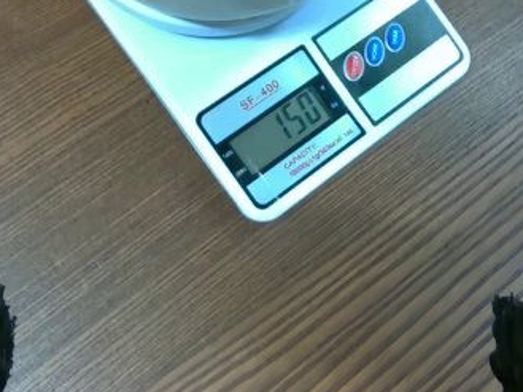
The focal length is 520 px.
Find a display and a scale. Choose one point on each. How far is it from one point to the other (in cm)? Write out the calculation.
Display: pixel (299, 116), depth ≈ 25.4 cm
Scale: pixel (285, 89), depth ≈ 25.5 cm
Offset across the image ≈ 1.5 cm
Depth offset = 25.5 − 25.4 = 0.1 cm
Distance = √(offset across the image² + depth offset²) = √(1.5² + 0.1²) = 1.5 cm
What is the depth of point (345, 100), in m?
0.260
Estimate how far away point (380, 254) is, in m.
0.263
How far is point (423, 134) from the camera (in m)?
0.282
